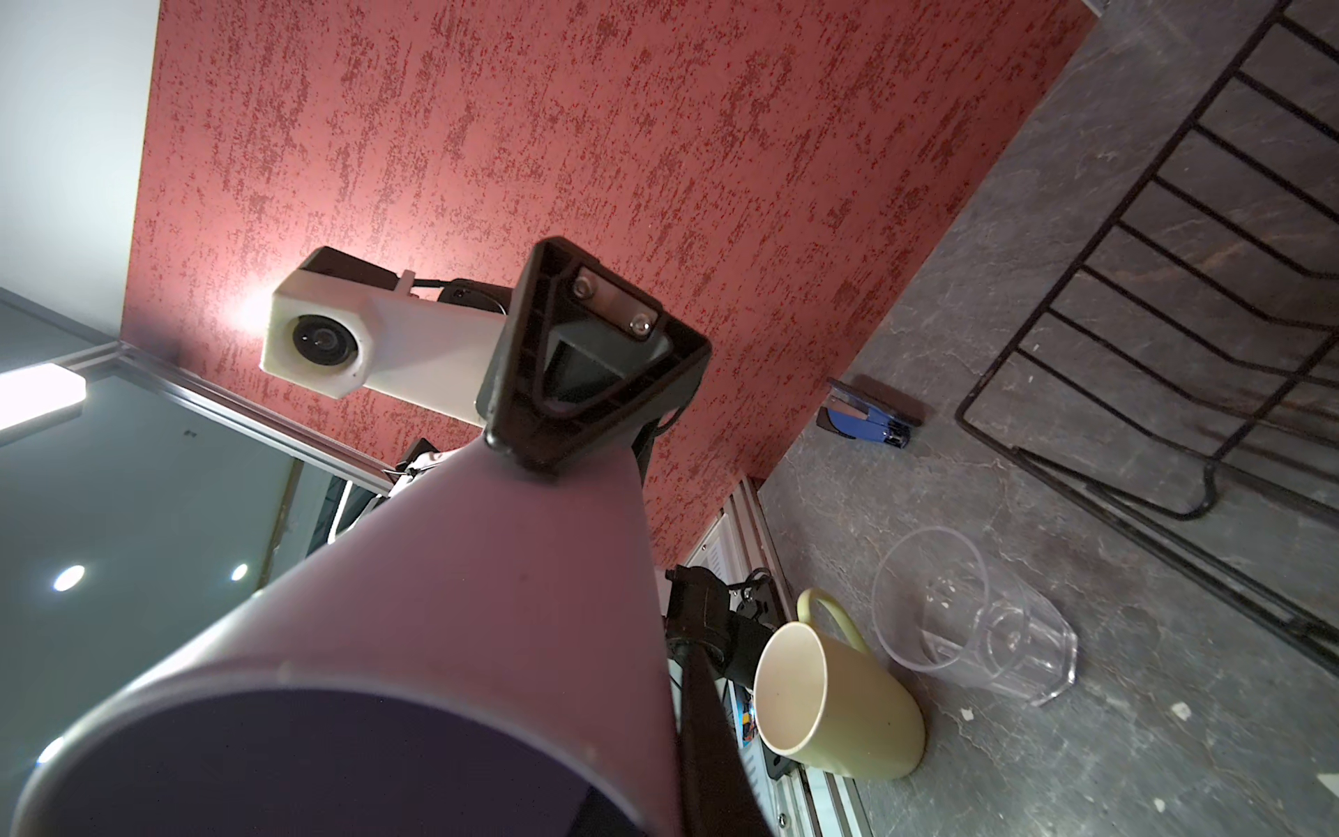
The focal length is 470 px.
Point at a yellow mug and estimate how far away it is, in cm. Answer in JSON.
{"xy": [839, 716], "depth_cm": 31.2}
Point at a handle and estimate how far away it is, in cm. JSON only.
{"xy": [811, 594], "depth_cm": 39.1}
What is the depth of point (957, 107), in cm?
60.1
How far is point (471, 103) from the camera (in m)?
0.589
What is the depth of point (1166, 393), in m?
0.303
